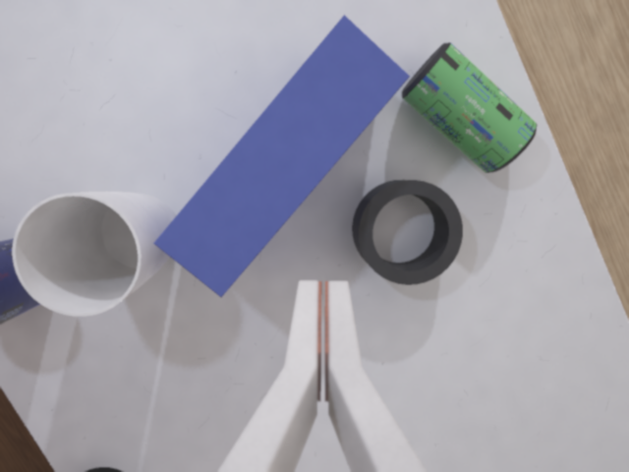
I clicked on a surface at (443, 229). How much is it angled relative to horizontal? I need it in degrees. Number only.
90
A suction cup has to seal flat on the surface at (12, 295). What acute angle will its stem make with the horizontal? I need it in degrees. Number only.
0
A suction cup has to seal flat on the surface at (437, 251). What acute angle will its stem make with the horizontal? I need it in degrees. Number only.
1
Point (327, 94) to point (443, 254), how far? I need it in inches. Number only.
8.0
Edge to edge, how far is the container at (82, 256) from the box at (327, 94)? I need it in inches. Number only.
0.2
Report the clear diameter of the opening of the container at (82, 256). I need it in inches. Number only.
3.5
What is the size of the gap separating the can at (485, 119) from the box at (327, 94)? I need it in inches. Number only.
0.8
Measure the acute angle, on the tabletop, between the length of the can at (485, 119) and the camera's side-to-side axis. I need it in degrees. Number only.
40
